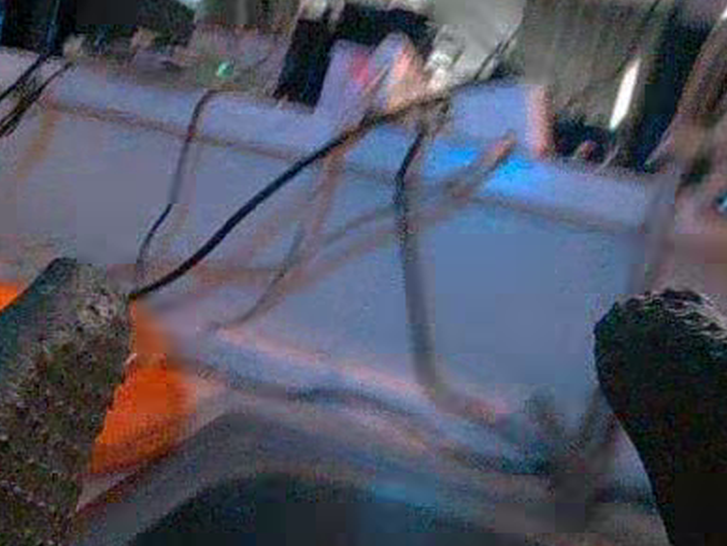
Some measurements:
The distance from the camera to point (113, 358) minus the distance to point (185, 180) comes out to -19.9 inches.
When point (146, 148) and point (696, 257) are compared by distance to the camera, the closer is point (696, 257).
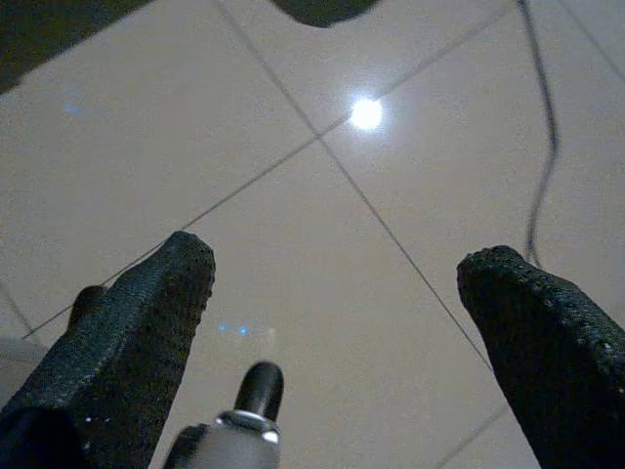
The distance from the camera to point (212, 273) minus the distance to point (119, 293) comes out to 1.3 inches.
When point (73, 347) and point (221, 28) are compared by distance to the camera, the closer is point (73, 347).
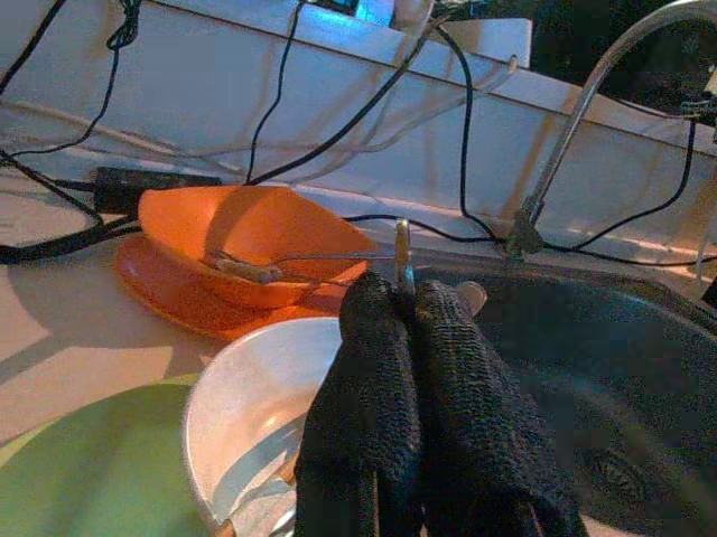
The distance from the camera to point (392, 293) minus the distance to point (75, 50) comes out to -12.8 inches.
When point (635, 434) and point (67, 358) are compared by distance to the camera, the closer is point (67, 358).
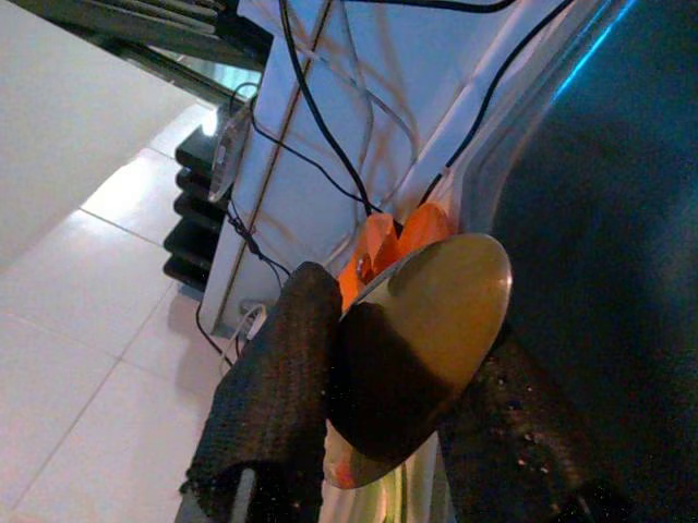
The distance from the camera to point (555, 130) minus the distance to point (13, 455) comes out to -13.5 inches.
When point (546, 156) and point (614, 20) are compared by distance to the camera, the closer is point (614, 20).
